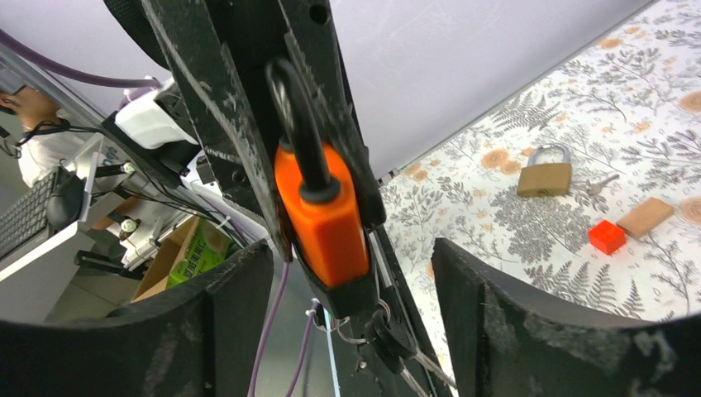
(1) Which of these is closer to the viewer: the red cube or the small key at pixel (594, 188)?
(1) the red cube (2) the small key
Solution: 1
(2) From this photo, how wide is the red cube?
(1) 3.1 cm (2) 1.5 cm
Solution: 1
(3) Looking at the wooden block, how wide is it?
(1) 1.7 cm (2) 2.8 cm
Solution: 2
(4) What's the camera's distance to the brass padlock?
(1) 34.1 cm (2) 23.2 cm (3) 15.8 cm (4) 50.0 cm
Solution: 4
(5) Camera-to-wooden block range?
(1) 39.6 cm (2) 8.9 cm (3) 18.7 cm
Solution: 1
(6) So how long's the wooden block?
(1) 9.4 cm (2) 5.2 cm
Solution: 2
